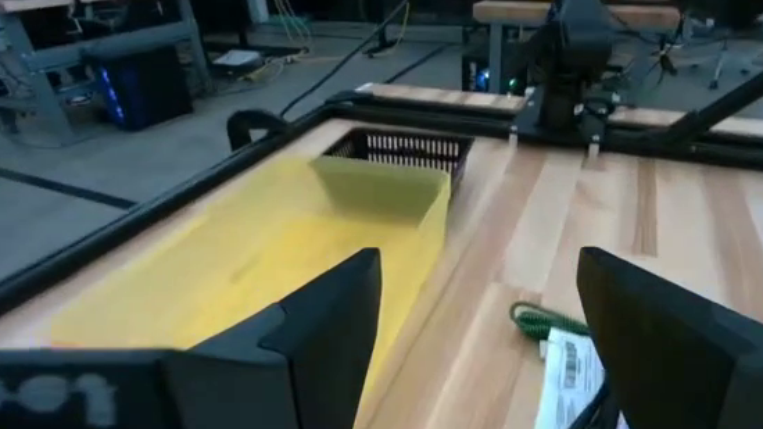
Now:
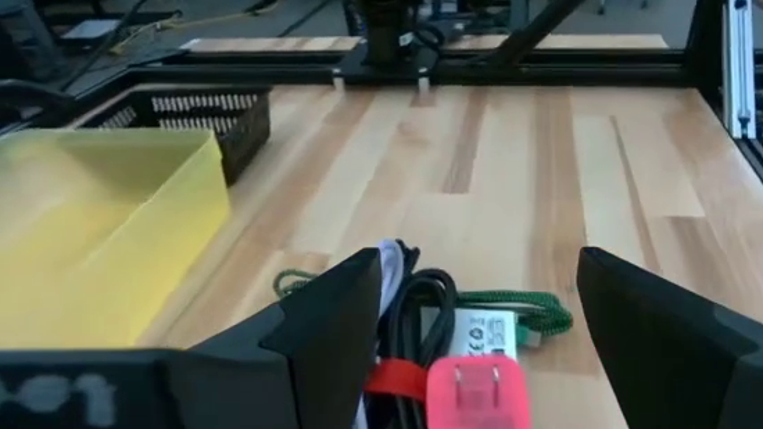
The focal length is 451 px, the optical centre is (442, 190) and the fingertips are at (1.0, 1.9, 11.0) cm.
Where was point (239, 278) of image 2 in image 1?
[466, 302]
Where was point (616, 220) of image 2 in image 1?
out of view
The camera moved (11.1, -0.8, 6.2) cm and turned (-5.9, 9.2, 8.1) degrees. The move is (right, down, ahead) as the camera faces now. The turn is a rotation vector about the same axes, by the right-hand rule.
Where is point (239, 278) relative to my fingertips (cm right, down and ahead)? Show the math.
Same point in image 1: (466, 302)
Lens distortion: small
Without the rotation = (466, 302) rotated by (5.9, -9.2, -8.1) degrees = (406, 255)
Shift in x = 406 - 239 = 167 px
Pixels from centre = 406 - 442 = -36 px
Depth = (focal length * move right - pixels from centre * move ahead) / shift = (451 * 11.1 - (-36) * 6.2) / 167 = (5006.1 - (-223.2)) / 167 = 5229.3 / 167 = 31.3 cm
Right of the camera = (x - centre x) * depth / focal length = (239 - 442) * 31.3 / 451 = -14.1 cm
Down from the camera = (y - centre y) * depth / focal length = (278 - 190) * 31.3 / 451 = 6.1 cm
From the fingertips = (right, down, depth) - fingertips = (-14.1, 6.1, 31.3) - (1.0, 1.9, 11.0) = (-15.1, 4.2, 20.3) cm
Between the fingers? no
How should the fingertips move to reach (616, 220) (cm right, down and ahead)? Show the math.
Same point in image 1: out of view, so can't triangulate
Depth ~ 33.6 cm
Right of the camera = (x - centre x) * depth / focal length = (616 - 442) * 33.6 / 451 = 13.0 cm
Down from the camera = (y - centre y) * depth / focal length = (220 - 190) * 33.6 / 451 = 2.2 cm
From the fingertips = (right, down, depth) - fingertips = (13.0, 2.2, 33.6) - (1.0, 1.9, 11.0) = (12.0, 0.3, 22.6) cm
Between the fingers? no
